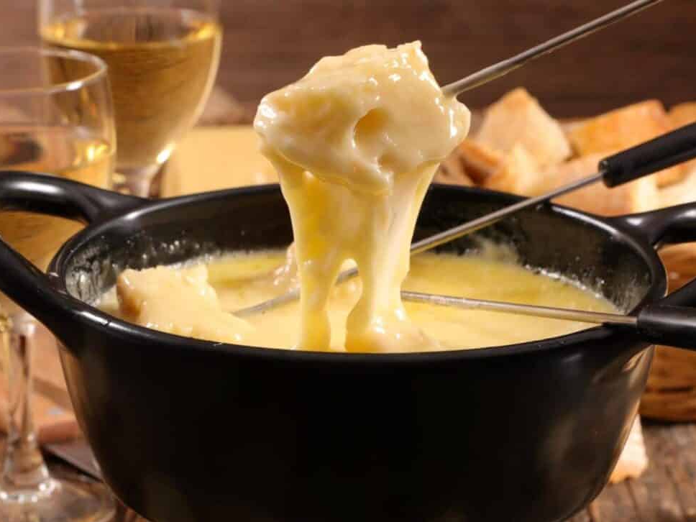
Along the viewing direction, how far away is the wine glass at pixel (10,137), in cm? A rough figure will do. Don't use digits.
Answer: Ninety-one centimetres.
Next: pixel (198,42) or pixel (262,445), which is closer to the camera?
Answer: Pixel (262,445).
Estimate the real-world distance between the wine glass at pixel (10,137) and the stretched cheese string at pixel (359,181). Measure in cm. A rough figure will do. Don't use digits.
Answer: Twenty-three centimetres.
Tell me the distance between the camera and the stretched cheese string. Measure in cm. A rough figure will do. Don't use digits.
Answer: Seventy-four centimetres.
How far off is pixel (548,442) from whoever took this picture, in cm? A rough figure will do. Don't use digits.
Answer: Seventy-three centimetres.
